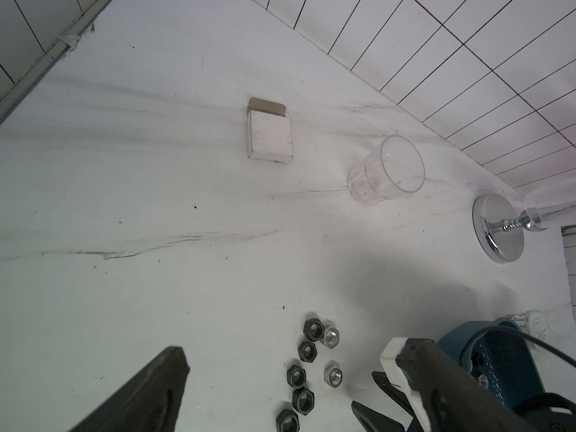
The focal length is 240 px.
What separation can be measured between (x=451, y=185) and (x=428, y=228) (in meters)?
0.135

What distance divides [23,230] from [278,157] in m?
0.279

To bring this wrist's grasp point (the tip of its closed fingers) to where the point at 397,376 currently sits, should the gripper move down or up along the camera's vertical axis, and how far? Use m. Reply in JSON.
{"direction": "down", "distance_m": 0.070}

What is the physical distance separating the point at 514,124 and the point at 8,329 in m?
0.810

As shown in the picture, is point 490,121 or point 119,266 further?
point 490,121

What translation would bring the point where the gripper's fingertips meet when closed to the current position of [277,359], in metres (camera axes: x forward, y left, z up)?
(0.200, 0.013, -0.113)

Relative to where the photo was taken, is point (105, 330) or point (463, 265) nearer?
point (105, 330)

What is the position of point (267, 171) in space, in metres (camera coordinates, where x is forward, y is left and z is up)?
(0.350, 0.029, 0.059)

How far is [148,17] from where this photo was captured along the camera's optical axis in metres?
0.334

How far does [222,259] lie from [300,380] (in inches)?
6.57

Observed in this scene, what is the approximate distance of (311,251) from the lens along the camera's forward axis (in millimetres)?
349

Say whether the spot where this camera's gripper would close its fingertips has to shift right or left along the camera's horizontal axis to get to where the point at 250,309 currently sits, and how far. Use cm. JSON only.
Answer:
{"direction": "left", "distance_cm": 4.6}

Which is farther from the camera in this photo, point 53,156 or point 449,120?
point 449,120

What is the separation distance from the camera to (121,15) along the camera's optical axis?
1.048 ft

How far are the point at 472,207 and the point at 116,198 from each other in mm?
656

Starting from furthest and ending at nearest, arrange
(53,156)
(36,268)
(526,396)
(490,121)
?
(490,121) > (526,396) > (53,156) > (36,268)

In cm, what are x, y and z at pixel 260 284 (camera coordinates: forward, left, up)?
(30.8, 3.5, -8.2)

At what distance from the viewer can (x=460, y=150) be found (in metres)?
0.579

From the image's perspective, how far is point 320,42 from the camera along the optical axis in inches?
18.29

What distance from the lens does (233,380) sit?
271mm

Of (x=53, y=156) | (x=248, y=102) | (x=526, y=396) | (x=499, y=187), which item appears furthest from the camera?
(x=499, y=187)

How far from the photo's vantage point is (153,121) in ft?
0.995

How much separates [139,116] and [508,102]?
63.7cm

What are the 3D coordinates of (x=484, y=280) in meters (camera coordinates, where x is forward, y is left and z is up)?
(0.492, -0.403, -0.124)

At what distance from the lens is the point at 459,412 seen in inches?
2.68

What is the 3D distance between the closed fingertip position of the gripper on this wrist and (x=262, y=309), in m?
0.217

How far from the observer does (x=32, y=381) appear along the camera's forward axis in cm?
21.1
